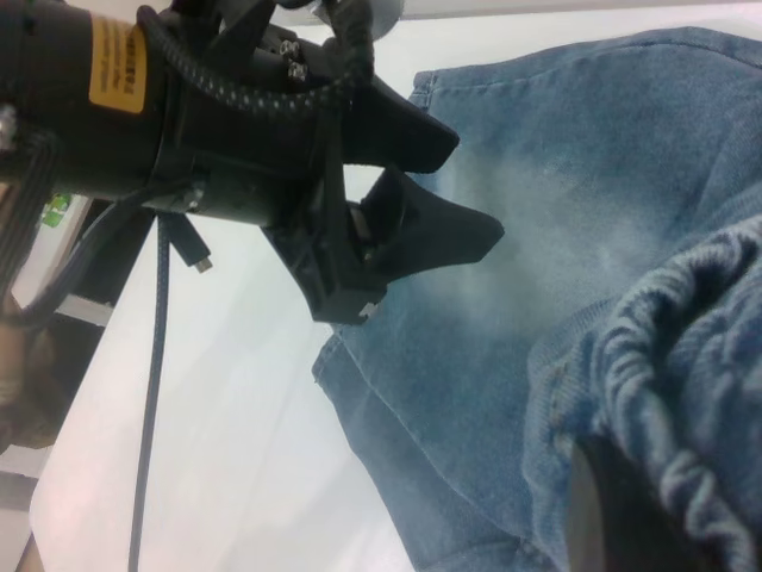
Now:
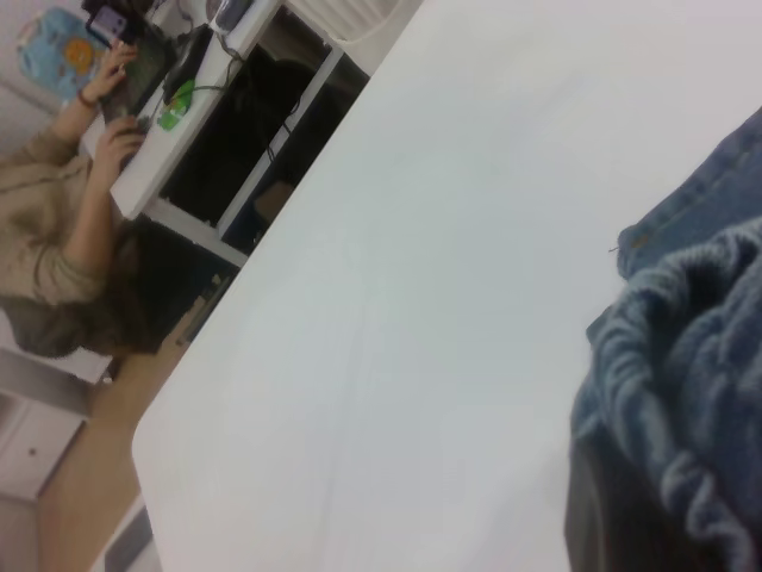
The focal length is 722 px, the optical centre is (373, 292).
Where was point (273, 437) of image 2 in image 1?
[130, 478]
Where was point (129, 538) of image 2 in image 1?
out of view
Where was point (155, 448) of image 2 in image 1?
[48, 512]
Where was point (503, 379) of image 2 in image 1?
[271, 389]
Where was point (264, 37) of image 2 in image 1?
hidden
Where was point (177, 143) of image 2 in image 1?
[63, 238]
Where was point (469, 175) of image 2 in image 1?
[246, 235]
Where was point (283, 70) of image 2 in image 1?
hidden
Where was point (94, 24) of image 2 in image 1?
out of view
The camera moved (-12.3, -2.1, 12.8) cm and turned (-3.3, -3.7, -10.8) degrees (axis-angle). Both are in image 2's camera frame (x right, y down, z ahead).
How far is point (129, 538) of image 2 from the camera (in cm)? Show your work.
Match in image 1: out of view, so can't triangulate
Depth ~ 126.4 cm
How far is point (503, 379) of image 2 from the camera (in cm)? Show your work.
Match in image 1: (271, 389)
Lens distortion: small
Corrected for the turn = (271, 389) rotated by (3.3, 3.7, 10.8) degrees = (306, 330)
Disparity in x = 306 - 503 = -197 px
Pixels from centre = 306 - 373 = -67 px
Depth = (focal length * move right - pixels from centre * move ahead) / disparity = (722 * (-12.3) - (-67) * 12.8) / (-197) = (-8880.6 - (-857.6)) / (-197) = -8023 / (-197) = 40.7 cm
